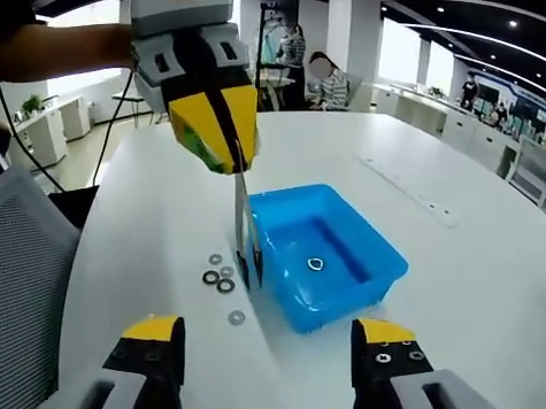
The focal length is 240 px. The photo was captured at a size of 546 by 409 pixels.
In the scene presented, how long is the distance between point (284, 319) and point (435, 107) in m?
3.216

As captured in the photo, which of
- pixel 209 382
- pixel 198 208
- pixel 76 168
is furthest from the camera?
pixel 76 168

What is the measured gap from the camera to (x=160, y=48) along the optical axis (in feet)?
0.423

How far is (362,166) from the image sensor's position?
1.703ft

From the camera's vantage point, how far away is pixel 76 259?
0.244m

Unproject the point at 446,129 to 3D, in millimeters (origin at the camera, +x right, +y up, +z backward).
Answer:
(1846, 816, -2016)

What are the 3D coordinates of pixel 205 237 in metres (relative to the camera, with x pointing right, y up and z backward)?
(-0.088, -0.042, -0.305)

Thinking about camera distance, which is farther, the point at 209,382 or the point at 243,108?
the point at 209,382

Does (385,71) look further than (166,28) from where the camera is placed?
Yes

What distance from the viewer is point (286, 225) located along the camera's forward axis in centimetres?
32.6

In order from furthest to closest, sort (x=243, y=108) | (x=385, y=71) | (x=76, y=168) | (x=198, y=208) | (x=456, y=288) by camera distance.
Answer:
(x=385, y=71) > (x=76, y=168) > (x=198, y=208) > (x=456, y=288) > (x=243, y=108)

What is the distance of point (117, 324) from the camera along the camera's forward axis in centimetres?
18.5

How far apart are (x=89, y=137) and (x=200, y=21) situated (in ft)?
13.882

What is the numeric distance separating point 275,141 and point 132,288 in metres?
0.490

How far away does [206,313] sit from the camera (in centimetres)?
21.4

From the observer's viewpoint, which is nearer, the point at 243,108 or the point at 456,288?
the point at 243,108

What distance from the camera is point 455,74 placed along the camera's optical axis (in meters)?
3.881

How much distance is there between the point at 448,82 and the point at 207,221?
6319 mm

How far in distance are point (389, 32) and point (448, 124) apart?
10.513 feet

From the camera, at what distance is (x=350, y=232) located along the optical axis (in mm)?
285

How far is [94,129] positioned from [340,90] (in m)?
4.059

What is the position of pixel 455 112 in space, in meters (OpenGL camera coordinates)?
(1.936, 0.997, -1.900)

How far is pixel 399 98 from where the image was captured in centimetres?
254.9
